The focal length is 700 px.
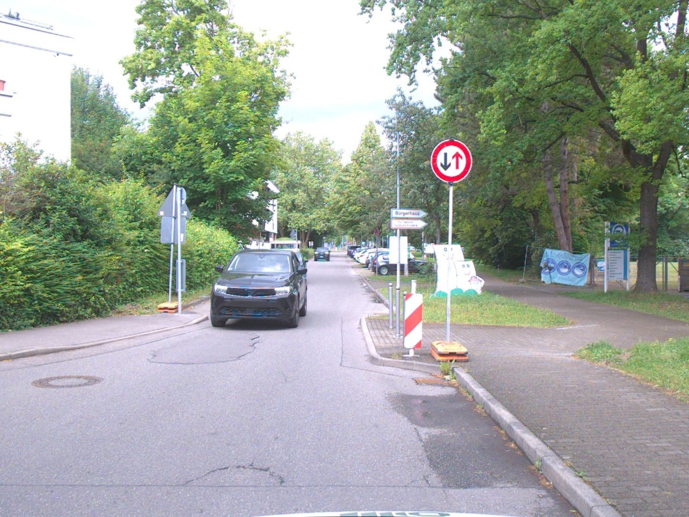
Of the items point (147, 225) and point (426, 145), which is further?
point (426, 145)

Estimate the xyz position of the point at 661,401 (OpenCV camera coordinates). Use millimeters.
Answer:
(3039, 1303, 6607)

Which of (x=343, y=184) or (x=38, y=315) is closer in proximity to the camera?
(x=38, y=315)

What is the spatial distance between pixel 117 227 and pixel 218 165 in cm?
1465

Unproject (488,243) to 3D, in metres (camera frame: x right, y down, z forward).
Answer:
(10.30, -1.02, 49.30)

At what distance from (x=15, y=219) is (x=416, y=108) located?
18.7 m

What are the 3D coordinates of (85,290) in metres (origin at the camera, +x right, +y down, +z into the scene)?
(-5.47, 0.64, 14.83)

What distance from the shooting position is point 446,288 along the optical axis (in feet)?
76.6

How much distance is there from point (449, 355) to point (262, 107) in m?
28.2

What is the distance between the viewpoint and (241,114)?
101 feet

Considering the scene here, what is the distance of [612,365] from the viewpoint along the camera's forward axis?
9.00 metres

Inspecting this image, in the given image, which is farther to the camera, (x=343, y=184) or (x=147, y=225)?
(x=343, y=184)

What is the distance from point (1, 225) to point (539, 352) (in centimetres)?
995

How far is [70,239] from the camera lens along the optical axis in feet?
48.4

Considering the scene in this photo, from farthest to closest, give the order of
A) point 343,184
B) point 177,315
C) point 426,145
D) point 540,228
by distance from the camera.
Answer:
point 343,184, point 540,228, point 426,145, point 177,315

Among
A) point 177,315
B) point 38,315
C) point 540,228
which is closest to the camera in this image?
point 38,315

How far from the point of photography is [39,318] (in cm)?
1347

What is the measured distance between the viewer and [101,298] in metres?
15.6

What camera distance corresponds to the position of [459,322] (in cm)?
1626

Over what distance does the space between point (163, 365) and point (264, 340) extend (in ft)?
10.5

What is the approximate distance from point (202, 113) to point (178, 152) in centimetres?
209

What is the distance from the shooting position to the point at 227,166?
33.1 metres

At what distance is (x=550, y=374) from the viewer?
8.27 meters
